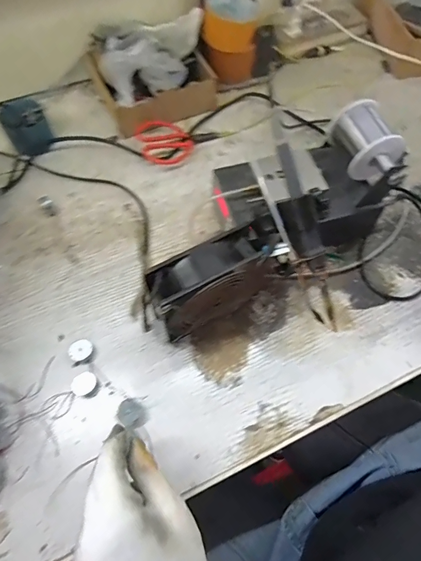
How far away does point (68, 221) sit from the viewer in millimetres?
517

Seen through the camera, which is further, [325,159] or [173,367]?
[325,159]

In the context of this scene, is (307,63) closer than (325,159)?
No

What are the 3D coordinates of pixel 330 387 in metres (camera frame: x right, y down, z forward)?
(0.133, 0.118, 0.424)

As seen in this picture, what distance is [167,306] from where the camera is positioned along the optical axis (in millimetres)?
352

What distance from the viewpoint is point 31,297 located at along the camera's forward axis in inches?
18.35

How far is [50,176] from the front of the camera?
1.779 ft

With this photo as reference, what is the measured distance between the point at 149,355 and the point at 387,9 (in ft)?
2.16

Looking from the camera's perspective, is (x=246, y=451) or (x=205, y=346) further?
(x=205, y=346)

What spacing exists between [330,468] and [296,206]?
0.39 m

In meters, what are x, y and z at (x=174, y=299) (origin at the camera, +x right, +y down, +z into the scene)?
(-0.033, 0.017, 0.355)

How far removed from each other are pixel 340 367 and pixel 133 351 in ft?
0.78

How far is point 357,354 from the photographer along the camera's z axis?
1.449ft

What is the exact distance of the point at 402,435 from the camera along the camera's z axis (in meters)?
0.51

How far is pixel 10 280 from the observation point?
47.9cm

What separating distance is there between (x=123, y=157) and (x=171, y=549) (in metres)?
0.48

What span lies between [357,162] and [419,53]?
32.2cm

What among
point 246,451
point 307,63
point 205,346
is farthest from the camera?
point 307,63

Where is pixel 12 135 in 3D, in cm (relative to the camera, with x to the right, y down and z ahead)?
(-28.1, -20.6, 54.5)

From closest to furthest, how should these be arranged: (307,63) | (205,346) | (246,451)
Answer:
(246,451) < (205,346) < (307,63)

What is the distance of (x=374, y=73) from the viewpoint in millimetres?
669

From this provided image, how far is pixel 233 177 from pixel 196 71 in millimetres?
253

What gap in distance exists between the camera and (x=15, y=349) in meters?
0.43
